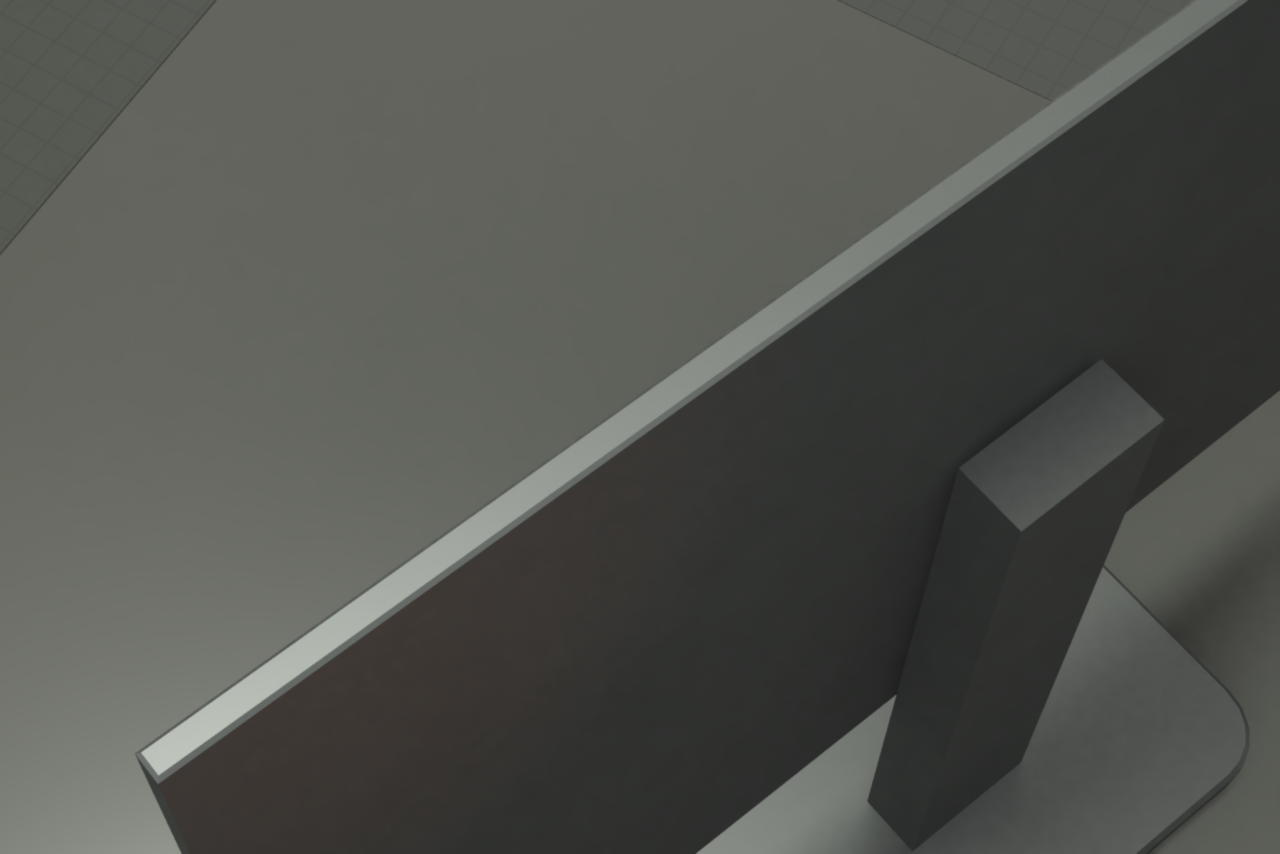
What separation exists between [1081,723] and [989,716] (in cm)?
12.2

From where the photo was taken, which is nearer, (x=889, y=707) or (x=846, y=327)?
(x=846, y=327)

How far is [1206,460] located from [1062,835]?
0.178 meters

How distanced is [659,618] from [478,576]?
0.107 meters

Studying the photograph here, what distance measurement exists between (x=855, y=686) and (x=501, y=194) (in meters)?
0.348

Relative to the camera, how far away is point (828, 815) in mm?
918

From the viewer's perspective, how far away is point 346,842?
1.881 ft

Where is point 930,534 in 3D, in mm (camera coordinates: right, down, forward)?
(84, 31, 718)

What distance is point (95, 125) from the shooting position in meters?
1.893

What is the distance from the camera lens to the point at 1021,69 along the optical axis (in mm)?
1929

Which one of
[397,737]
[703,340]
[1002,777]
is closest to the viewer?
[397,737]

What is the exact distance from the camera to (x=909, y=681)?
81.1 centimetres

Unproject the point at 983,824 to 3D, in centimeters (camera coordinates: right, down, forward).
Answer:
(12.7, 14.7, 91.7)

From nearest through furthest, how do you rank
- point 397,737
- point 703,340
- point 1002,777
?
point 397,737, point 1002,777, point 703,340

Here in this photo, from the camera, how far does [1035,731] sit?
93.4 cm

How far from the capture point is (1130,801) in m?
0.922

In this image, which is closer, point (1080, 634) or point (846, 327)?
point (846, 327)

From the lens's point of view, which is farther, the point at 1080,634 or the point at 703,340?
the point at 703,340

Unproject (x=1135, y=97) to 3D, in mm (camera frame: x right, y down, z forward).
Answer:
(113, -75, 566)

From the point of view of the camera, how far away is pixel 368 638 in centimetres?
49.5

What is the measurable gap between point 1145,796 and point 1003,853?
0.059 metres

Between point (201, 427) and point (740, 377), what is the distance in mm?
515

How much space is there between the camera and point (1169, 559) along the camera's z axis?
980mm
